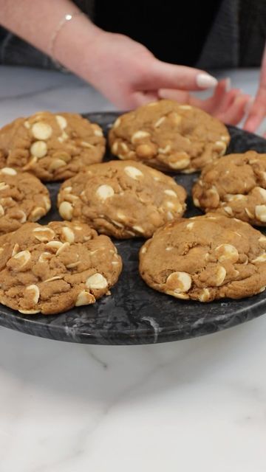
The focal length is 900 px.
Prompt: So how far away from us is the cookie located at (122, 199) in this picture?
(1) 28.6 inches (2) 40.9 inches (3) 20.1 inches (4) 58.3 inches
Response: (1)

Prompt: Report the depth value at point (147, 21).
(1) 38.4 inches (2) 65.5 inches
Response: (1)

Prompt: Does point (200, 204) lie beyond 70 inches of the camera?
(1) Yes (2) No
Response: (2)

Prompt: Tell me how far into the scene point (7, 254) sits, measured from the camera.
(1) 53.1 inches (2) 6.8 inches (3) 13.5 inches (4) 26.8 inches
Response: (4)

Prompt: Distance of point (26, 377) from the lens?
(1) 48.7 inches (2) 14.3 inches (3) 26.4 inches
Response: (3)

